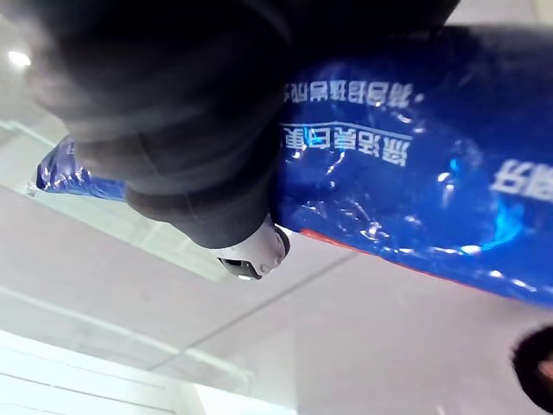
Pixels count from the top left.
**Question:** Report the point-to-point distance between pixel column 197, row 161 and the tube at column 414, row 199.
**Answer:** Close to 0.054 m.

**Question:** Can you estimate how far pixel column 125, row 130 is from pixel column 240, row 146?
**Answer:** Around 0.028 m.

**Question:** what is distance between pixel column 486, row 226 and pixel column 239, row 152
**Answer:** Looks like 0.057 m.

**Question:** Please report the distance between the lens and pixel column 388, row 202.
**Answer:** Roughly 0.067 m from the viewpoint.

**Question:** Checking: how far is pixel column 52, row 111 from my camera right now?
**Answer:** That's 0.069 m.

**Question:** If I'm looking through this camera, how far away is pixel column 486, row 226?
**Answer:** 0.049 m.

